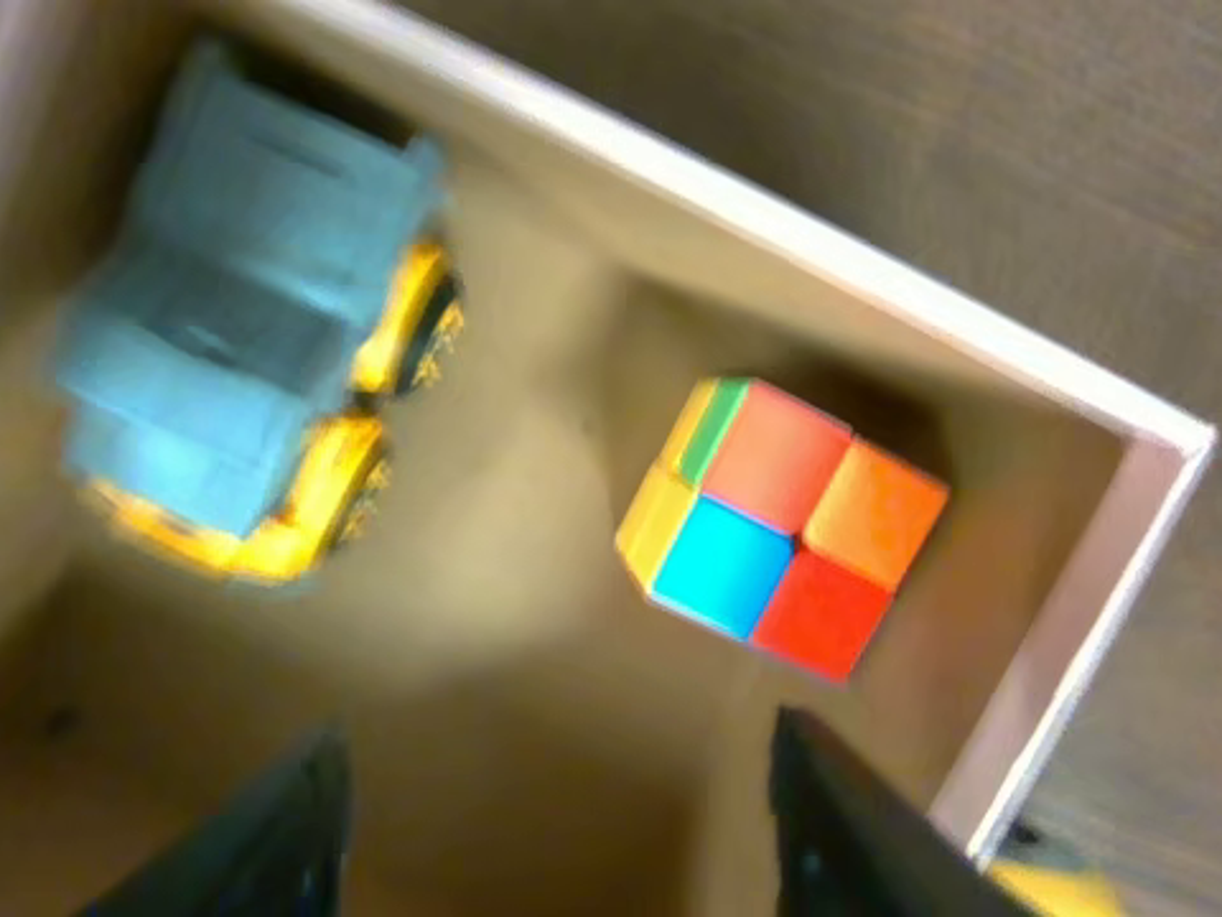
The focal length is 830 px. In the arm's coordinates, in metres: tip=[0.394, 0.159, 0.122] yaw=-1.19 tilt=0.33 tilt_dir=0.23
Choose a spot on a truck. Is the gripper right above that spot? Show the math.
Truck: at (266, 309)
Going straight down, the gripper lands at: (514, 539)
Offset right in the picture ≈ -0.046 m
Offset up in the picture ≈ 0.055 m
Picture right, in the arm's axes = (cos(yaw), sin(yaw)) = (cos(-1.19), sin(-1.19)) = (0.372, -0.928)
Picture up, in the arm's axes = (-sin(yaw), cos(yaw)) = (0.928, 0.372)
Move = offset right × picture right + offset up × picture up = -0.046 × (0.372, -0.928) + 0.055 × (0.928, 0.372) = (0.034, 0.063) m
New position = tip + move = (0.394, 0.159) + (0.034, 0.063) = (0.428, 0.222) m
Distance to move = √(0.034² + 0.063²) = 0.072 m
Lined up (within 0.02 m)? 0.072 ≥ 0.02, so no
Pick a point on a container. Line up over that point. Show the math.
Container: at (11, 691)
Going straight down, the gripper lands at: (514, 539)
Offset right in the picture ≈ -0.130 m
Offset up in the picture ≈ -0.040 m
Picture right, in the arm's axes = (cos(yaw), sin(yaw)) = (cos(-1.19), sin(-1.19)) = (0.372, -0.928)
Picture up, in the arm's axes = (-sin(yaw), cos(yaw)) = (0.928, 0.372)
Move = offset right × picture right + offset up × picture up = -0.130 × (0.372, -0.928) + (-0.040) × (0.928, 0.372) = (-0.085, 0.106) m
New position = tip + move = (0.394, 0.159) + (-0.085, 0.106) = (0.309, 0.265) m
Distance to move = √((-0.085)² + 0.106²) = 0.136 m
Lined up to begin with (within 0.02 m)? 0.136 ≥ 0.02, so no
